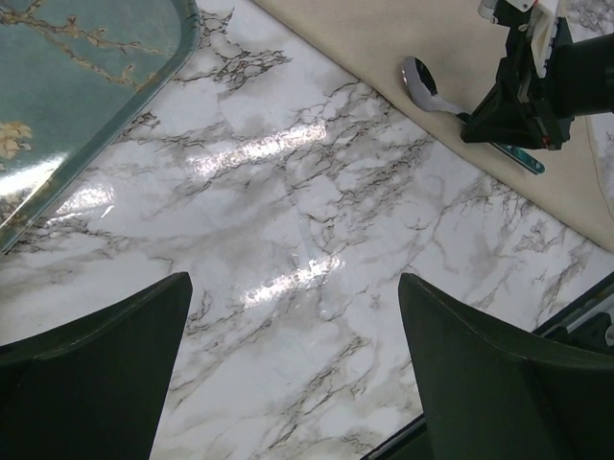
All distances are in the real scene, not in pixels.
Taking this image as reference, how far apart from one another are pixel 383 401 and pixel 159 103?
33.8 cm

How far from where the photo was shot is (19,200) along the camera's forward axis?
236 millimetres

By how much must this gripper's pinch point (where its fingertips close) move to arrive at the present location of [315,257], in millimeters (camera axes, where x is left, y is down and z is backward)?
(-11, 2, -187)

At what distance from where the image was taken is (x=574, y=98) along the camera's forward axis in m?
0.286

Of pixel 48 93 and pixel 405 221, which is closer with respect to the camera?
pixel 48 93

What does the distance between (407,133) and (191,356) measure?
0.938 feet

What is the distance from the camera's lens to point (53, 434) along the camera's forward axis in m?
0.071

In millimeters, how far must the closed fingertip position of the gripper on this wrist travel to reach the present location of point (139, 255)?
171

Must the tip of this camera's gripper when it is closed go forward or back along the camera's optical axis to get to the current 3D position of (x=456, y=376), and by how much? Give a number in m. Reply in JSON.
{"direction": "back", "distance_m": 0.056}

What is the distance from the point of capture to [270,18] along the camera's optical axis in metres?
0.309

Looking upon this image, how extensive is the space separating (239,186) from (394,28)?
0.728ft

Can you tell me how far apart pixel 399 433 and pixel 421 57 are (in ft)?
1.271

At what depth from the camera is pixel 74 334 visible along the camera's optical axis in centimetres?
8.5

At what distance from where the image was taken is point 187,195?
0.286 m

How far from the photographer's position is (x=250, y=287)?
1.021ft

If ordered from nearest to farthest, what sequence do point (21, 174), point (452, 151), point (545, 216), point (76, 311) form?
point (21, 174) < point (76, 311) < point (452, 151) < point (545, 216)

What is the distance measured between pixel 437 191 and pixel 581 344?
1.093ft

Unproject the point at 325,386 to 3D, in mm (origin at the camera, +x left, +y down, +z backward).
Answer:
(-15, 141, -346)

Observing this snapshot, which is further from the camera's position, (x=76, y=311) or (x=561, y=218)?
(x=561, y=218)

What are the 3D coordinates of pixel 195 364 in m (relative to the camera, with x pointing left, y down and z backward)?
(0.090, 0.102, -0.294)

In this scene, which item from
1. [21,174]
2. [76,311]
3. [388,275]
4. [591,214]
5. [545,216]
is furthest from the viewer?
[591,214]

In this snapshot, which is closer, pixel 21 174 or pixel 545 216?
pixel 21 174

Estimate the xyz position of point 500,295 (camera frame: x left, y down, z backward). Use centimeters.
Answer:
(-22.8, 7.3, -44.7)

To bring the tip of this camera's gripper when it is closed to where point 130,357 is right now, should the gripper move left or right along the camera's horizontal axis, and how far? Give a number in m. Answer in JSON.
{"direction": "left", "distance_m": 0.042}

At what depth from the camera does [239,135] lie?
30.2cm

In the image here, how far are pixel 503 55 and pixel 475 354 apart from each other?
0.459 meters

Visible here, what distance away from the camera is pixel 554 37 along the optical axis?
284 mm
